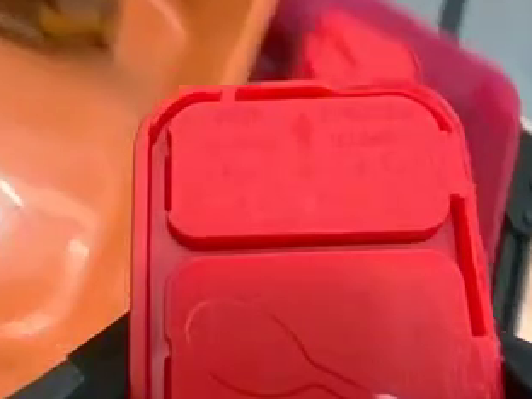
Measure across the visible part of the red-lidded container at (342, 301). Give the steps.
Physical span ≈ 4.6 cm
Endpoints: (133, 301), (488, 301)
Span in pixels = 488 - 133 = 355 px
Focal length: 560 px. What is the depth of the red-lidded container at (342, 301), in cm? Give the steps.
Depth = focal length * physical span / span in pixels = 560 * 4.6 / 355 = 7.3 cm
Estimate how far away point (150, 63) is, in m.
0.258
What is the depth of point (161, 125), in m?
0.081
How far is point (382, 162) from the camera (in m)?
0.077
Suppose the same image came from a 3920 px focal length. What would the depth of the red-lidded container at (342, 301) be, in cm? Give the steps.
Depth = focal length * physical span / span in pixels = 3920 * 4.6 / 355 = 50.8 cm
